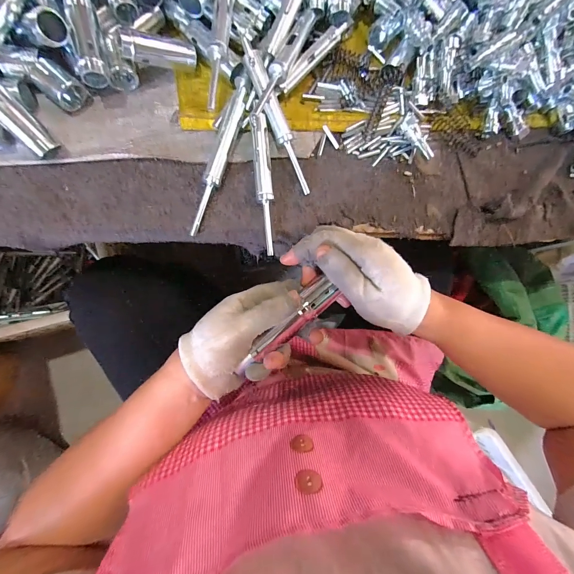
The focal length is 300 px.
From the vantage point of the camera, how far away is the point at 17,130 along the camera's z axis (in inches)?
10.31

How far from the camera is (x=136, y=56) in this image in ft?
0.914

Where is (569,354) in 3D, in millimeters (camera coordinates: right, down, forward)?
(252, 61, 265)

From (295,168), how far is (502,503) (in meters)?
0.314

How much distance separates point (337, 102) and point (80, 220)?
300mm

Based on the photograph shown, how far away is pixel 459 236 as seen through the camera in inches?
13.86

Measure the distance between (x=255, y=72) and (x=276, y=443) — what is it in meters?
0.338

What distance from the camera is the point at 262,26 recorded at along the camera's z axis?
31.9cm

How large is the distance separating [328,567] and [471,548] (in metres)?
0.076

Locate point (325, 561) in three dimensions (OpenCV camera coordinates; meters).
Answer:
(0.021, 0.149, 0.161)

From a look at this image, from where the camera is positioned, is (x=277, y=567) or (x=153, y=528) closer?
(x=277, y=567)

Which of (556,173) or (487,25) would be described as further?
(556,173)

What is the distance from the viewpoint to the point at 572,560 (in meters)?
0.153

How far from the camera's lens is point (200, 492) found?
200mm

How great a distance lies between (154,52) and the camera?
28.5 cm

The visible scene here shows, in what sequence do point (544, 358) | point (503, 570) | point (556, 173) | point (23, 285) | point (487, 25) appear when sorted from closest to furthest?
point (503, 570), point (544, 358), point (487, 25), point (556, 173), point (23, 285)

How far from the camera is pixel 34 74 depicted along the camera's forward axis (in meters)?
0.268

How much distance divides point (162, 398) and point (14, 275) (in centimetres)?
63.8

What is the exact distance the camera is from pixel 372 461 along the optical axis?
199mm

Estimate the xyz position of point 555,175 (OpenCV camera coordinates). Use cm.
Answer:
(33.4, -13.9, 37.0)

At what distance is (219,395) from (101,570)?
121mm

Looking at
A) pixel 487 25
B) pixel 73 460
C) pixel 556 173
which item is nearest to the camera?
pixel 73 460
